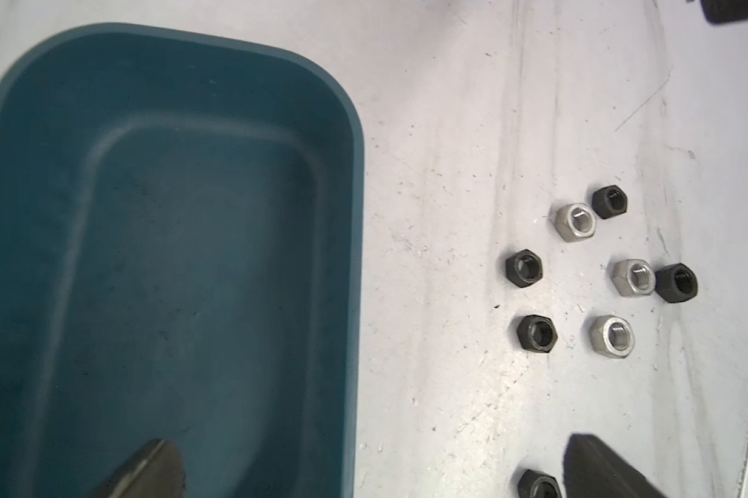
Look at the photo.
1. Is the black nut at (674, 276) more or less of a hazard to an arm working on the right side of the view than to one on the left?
more
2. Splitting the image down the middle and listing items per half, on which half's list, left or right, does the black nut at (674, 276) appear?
right
